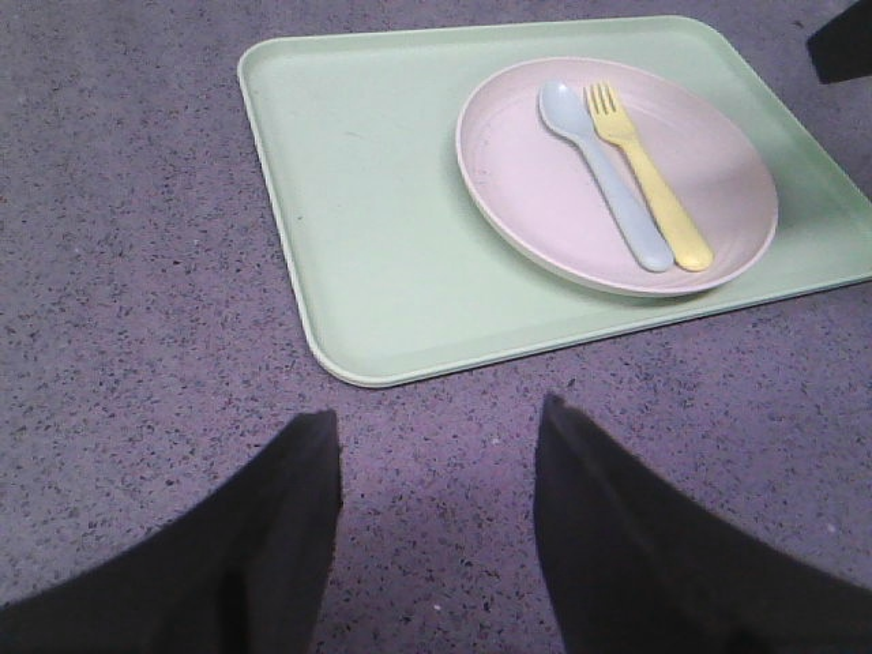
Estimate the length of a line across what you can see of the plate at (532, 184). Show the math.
Real size: about 19.7 cm
Edges: (459, 116), (770, 240)
Apparent size = sqrt((770 - 459)^2 + (240 - 116)^2) = 335 px
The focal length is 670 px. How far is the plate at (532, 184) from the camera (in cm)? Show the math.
Depth = focal length * real size / apparent size = 670 * 19.7 / 335 = 39.4 cm
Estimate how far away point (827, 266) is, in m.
0.42
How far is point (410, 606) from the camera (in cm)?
27.3
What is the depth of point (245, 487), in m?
0.09
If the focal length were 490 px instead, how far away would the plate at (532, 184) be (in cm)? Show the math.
Depth = focal length * real size / apparent size = 490 * 19.7 / 335 = 28.8 cm
